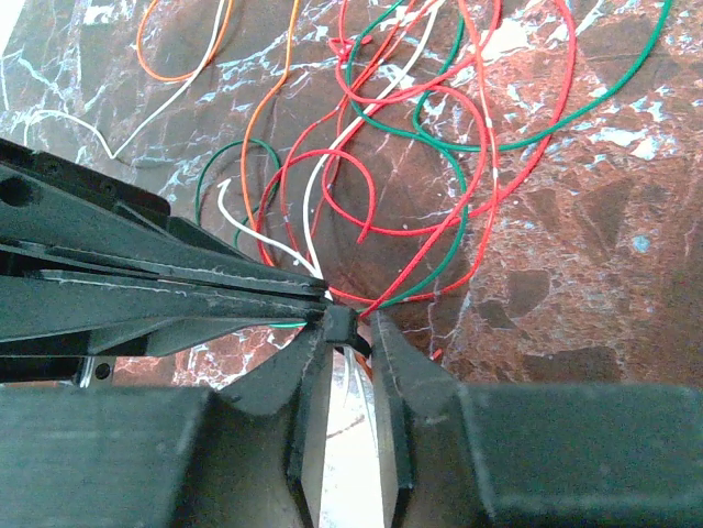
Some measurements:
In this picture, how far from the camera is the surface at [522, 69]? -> 15.8 cm
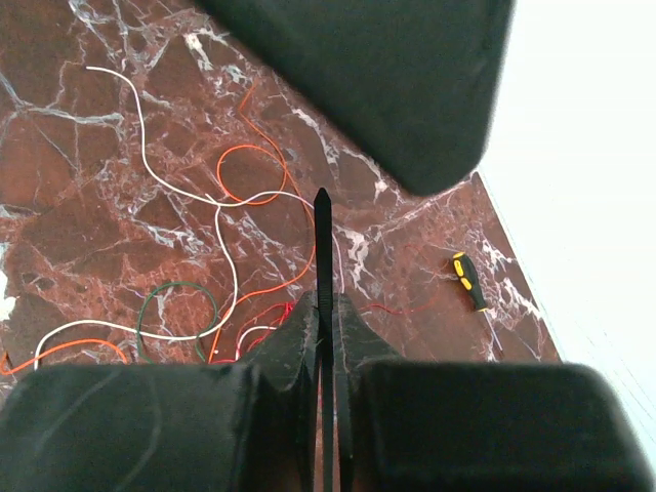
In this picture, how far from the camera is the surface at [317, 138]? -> 50.8 cm
